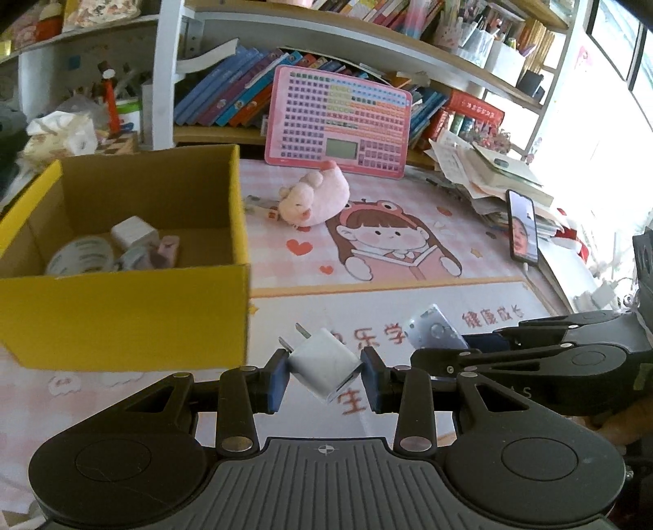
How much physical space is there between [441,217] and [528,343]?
43.6 cm

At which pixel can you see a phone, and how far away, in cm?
(523, 230), 52.3 cm

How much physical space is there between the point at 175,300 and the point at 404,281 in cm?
29.6

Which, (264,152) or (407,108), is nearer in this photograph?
(264,152)

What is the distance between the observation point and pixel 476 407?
0.231 feet

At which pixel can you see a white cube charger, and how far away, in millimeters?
[133, 235], 303 millimeters

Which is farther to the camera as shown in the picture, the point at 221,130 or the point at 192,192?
the point at 221,130

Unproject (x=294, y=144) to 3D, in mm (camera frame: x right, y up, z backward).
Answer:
(-66, 277, -571)

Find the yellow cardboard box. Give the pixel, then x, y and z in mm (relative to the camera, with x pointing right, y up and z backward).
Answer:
(123, 314), at (-138, -22, -171)

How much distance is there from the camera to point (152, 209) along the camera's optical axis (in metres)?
0.33

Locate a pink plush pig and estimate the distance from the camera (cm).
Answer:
(314, 198), 39.8 cm

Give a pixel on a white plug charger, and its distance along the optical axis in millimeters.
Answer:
(325, 363), 134 millimeters

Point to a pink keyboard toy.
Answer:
(339, 122)

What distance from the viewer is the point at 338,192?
0.41m

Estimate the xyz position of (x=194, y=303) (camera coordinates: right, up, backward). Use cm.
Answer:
(-8.7, -1.4, -18.5)

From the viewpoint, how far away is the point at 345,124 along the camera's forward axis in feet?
1.92

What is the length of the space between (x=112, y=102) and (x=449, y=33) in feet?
2.43

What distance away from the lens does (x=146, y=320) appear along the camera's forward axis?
0.18 metres

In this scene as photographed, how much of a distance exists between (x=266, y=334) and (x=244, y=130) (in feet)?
1.68

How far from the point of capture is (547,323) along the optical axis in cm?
18.2

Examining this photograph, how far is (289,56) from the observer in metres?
0.52

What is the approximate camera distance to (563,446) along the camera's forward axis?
4.6 centimetres
